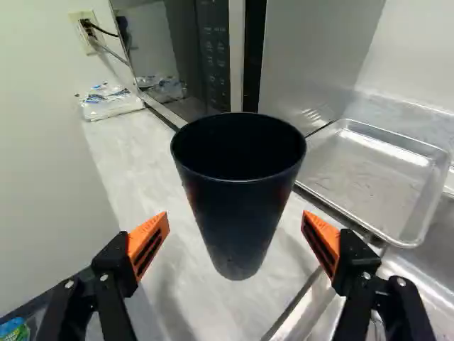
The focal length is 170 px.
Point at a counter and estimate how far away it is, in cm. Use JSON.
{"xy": [128, 160], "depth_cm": 38.2}
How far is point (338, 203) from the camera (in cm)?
27.4
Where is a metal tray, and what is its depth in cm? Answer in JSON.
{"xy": [372, 170], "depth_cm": 33.5}
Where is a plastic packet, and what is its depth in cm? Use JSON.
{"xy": [110, 100], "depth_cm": 54.8}
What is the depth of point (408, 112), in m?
0.382
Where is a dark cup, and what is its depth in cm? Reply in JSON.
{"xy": [238, 192], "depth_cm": 9.0}
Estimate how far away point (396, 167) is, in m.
0.341
